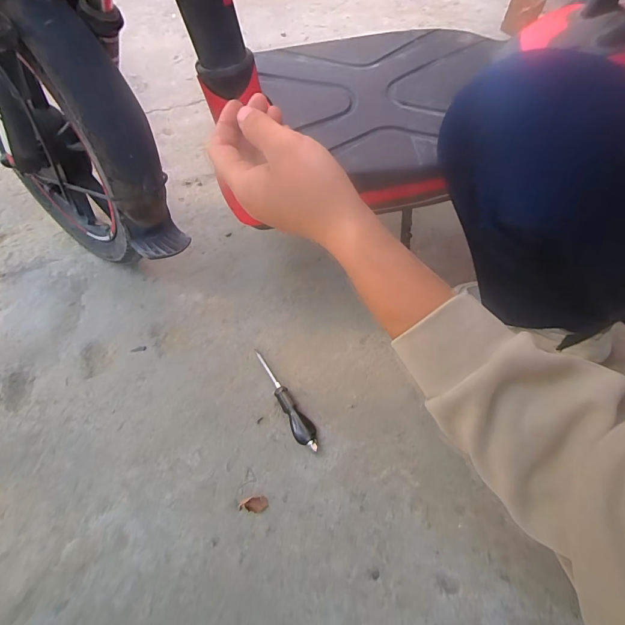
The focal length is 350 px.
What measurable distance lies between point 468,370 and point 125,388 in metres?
0.508

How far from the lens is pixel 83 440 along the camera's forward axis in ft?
1.604

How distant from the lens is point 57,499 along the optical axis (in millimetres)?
443

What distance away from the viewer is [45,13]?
1.213ft

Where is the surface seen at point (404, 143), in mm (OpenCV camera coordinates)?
(133, -244, 509)

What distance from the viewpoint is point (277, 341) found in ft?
1.990

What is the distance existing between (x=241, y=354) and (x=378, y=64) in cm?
52.2

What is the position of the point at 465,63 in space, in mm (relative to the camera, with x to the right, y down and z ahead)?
(244, -398, 560)

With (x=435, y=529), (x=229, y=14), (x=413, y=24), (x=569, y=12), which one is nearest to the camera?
(x=229, y=14)

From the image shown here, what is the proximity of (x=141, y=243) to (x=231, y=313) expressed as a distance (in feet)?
0.627

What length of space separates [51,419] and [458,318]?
56.6 cm

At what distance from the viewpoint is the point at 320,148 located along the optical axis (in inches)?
9.02

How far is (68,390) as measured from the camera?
0.534 meters

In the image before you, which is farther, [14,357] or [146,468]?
[14,357]

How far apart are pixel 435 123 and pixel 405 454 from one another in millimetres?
488

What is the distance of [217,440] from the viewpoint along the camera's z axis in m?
0.503

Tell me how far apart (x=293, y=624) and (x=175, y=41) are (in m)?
1.606

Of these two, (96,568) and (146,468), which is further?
(146,468)

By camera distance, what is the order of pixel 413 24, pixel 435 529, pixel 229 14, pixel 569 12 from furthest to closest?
pixel 413 24
pixel 569 12
pixel 435 529
pixel 229 14

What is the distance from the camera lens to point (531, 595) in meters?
0.415

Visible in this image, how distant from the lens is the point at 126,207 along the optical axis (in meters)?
0.472

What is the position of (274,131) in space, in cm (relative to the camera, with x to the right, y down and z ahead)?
(-2.5, -12.0, 23.2)

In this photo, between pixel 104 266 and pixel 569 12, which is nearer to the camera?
pixel 569 12
